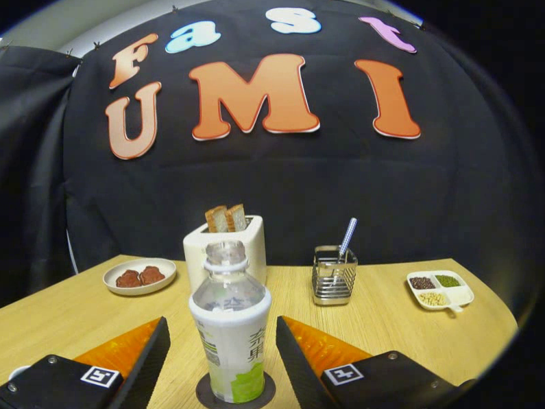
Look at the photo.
How far back from the lens is the utensil at x=349, y=235?
451mm
Distance from camera to the white toaster at x=197, y=252: does it exceed 730mm? Reply YES or NO.
NO
Say which is nearer to the lens: the point at x=178, y=219 or the wooden table at x=395, y=330.
The wooden table at x=395, y=330
Range to the point at x=384, y=136?
519mm
Along the viewing direction, how far away is the point at x=259, y=93?
551mm
closer one? the point at x=319, y=196 / the point at x=100, y=121
The point at x=319, y=196
The point at x=64, y=250: less than 300mm from camera? Reply YES or NO.
NO
What is the distance between the camera and the point at x=296, y=293?
400mm
